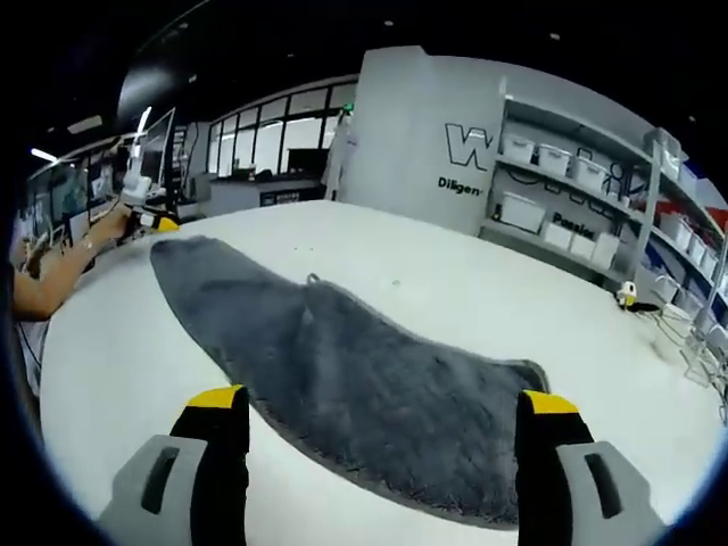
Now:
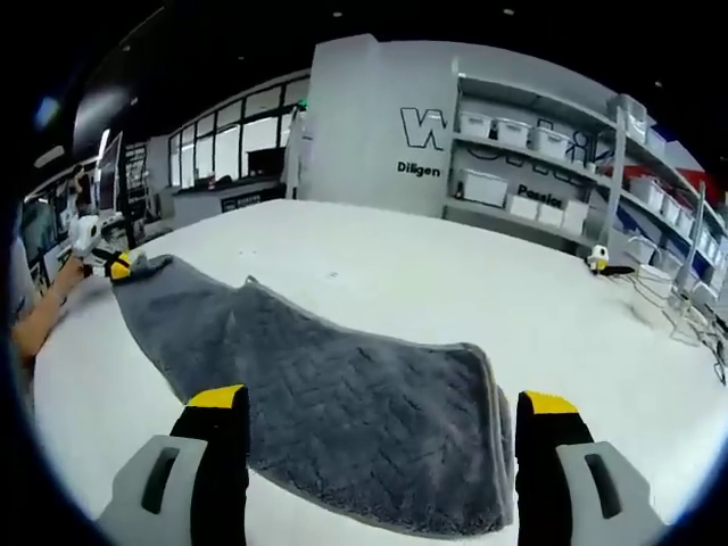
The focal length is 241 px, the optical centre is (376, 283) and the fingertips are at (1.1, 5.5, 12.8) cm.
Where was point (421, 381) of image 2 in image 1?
[489, 390]
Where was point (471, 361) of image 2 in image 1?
[532, 376]
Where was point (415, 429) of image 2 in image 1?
[488, 432]
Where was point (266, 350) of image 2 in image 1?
[346, 352]
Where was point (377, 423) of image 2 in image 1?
[457, 426]
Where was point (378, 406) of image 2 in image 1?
[457, 411]
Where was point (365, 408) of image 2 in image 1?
[446, 412]
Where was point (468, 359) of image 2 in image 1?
[530, 375]
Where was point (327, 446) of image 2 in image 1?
[413, 446]
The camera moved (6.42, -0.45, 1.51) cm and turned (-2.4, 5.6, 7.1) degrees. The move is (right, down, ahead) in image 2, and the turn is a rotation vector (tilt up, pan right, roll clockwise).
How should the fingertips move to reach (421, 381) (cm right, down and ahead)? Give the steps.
In image 1: (489, 390)
Lens distortion: too large to triangulate
Estimated depth ≈ 20.6 cm
Right of the camera ≈ 4.1 cm
Down from the camera ≈ 9.0 cm
Offset = (right, down, depth) - fingertips = (4.1, 9.0, 20.6) - (1.1, 5.5, 12.8) = (3.0, 3.5, 7.8) cm
Would the fingertips close on that exact spot? no
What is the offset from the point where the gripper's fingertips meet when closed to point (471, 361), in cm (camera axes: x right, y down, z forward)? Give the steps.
In image 1: (532, 376)
Lens distortion: too large to triangulate
Estimated depth ≈ 21.0 cm
Right of the camera ≈ 9.1 cm
Down from the camera ≈ 7.4 cm
Offset = (right, down, depth) - fingertips = (9.1, 7.4, 21.0) - (1.1, 5.5, 12.8) = (8.0, 1.9, 8.2) cm
Would the fingertips close on that exact spot? no
